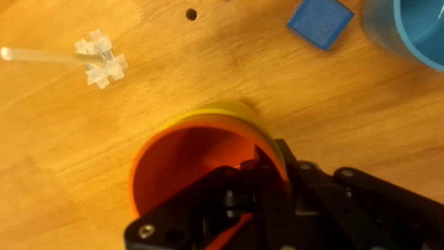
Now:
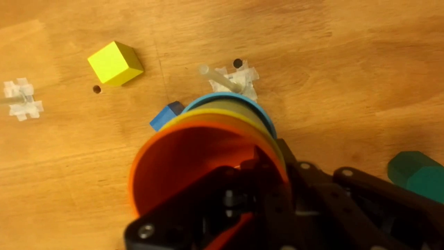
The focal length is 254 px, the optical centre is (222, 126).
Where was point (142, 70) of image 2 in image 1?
out of view
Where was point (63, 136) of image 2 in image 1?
[158, 93]
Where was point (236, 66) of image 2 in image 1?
out of view
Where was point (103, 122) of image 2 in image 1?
[207, 58]
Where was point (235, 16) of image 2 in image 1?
out of view
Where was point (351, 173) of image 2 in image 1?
on the gripper
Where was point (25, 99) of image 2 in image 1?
[103, 57]
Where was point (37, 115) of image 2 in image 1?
[121, 74]
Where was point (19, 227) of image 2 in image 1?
[124, 222]
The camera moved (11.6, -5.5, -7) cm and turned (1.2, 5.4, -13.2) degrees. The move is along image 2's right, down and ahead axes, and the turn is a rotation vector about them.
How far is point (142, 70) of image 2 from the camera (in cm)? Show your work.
Same point in image 1: out of view, so can't triangulate
Depth by eye ≈ 26.7 cm
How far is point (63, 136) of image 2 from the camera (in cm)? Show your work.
Same point in image 1: (158, 93)
Lens distortion: small
Without the rotation = (158, 93) rotated by (-1.2, -5.4, 13.2) degrees = (141, 81)
Shift in x = 141 − 63 = 78 px
Pixels from centre = 141 − 222 = -81 px
Depth = (focal length × move right − pixels from centre × move ahead) / shift = (254 × 11.6 − (-81) × (-7)) / 78 = (2946.4 − 567) / 78 = 2379.4 / 78 = 30.5 cm
